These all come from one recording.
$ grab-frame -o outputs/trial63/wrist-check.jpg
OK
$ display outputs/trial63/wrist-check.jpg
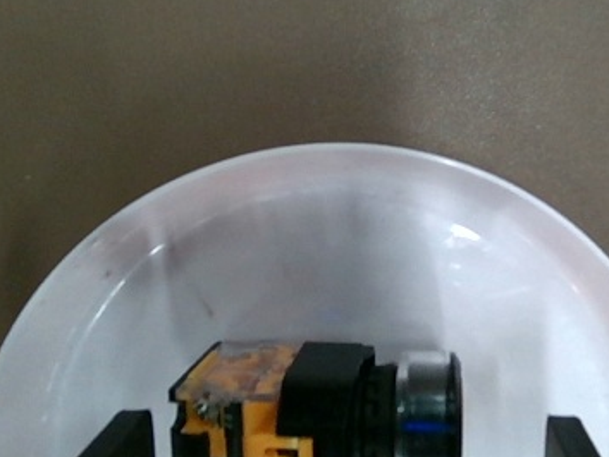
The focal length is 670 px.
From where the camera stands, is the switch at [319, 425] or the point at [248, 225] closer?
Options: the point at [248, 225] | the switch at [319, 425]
the switch at [319, 425]
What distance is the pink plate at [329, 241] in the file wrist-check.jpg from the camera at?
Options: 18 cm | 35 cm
18 cm
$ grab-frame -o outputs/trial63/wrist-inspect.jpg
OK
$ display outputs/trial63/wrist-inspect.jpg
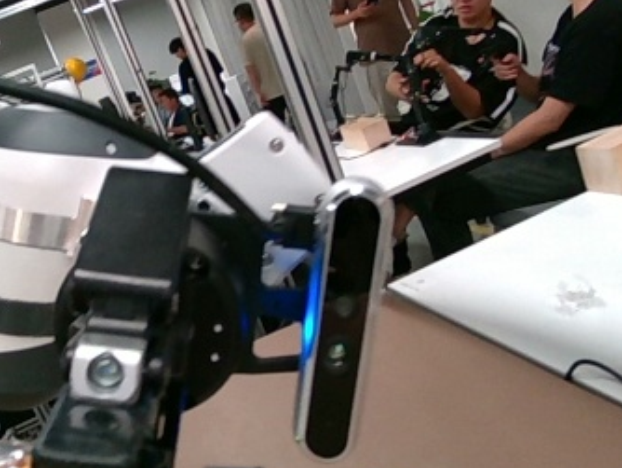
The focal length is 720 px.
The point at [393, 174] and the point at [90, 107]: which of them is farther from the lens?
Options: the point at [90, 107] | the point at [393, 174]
the point at [393, 174]
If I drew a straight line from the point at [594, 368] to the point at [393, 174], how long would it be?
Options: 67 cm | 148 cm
148 cm
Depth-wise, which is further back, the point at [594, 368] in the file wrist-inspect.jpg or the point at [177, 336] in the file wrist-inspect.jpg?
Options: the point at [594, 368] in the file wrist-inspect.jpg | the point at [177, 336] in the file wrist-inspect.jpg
the point at [594, 368] in the file wrist-inspect.jpg
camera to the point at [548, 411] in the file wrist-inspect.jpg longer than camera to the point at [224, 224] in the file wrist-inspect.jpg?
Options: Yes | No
Yes
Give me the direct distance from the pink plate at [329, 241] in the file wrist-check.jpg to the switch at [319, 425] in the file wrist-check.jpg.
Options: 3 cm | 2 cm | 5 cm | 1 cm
5 cm
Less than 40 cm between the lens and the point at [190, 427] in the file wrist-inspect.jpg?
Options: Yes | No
No
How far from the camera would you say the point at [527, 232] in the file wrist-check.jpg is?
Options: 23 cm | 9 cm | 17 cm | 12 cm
17 cm
